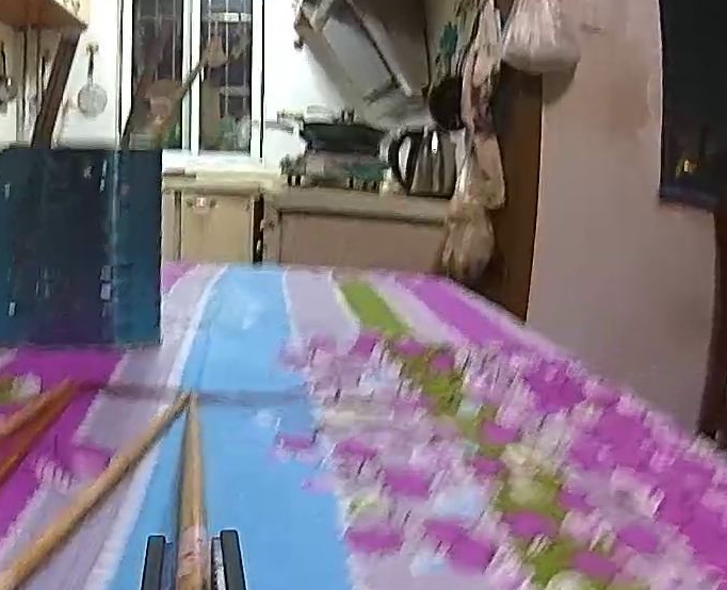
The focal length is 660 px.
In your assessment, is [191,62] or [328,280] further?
[191,62]

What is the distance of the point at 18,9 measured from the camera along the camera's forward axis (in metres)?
2.58

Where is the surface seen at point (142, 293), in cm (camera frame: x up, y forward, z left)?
(0.2, 42.1, 14.6)

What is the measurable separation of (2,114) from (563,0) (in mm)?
2671

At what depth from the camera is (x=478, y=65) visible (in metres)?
1.49

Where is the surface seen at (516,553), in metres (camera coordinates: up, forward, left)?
(-0.086, 0.212, -0.057)

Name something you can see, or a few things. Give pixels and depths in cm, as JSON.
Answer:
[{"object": "striped flowered cloth", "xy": [511, 508], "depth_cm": 24.5}]

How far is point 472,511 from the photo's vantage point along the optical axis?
0.24 meters

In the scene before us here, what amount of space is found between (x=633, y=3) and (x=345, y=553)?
5.403ft

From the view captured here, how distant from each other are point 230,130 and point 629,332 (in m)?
2.60

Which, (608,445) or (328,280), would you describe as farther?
(328,280)

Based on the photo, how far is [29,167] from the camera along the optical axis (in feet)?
1.23

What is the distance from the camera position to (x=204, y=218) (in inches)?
117.93

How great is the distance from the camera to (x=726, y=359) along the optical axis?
1570mm

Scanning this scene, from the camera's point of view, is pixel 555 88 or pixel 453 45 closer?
pixel 555 88

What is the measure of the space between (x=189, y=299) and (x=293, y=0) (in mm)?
2856

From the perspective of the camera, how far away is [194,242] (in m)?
3.00

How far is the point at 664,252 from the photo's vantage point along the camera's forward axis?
5.138 ft
